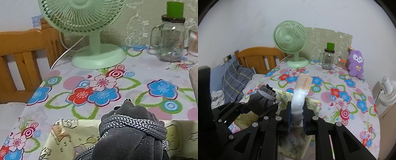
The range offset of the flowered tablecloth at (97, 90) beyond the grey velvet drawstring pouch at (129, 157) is 13.6 inches.
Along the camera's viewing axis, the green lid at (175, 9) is 17.7 inches out.
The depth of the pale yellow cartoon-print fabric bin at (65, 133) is 7.8 inches.
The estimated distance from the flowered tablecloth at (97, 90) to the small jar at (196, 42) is 14.9 inches.
